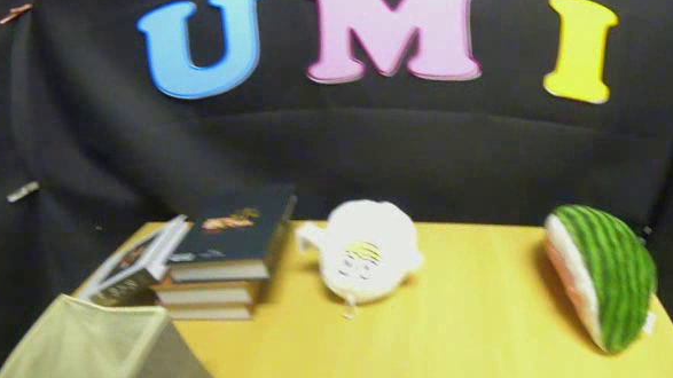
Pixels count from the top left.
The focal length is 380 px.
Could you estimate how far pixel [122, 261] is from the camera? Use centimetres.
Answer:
approximately 65.6 centimetres
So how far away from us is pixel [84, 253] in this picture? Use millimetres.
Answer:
approximately 988 millimetres
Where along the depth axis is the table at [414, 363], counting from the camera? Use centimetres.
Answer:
approximately 41.5 centimetres
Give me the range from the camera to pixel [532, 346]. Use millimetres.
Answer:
approximately 409 millimetres
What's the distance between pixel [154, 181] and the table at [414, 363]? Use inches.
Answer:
approximately 33.6 inches
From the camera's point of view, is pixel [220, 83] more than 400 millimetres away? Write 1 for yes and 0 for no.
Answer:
1
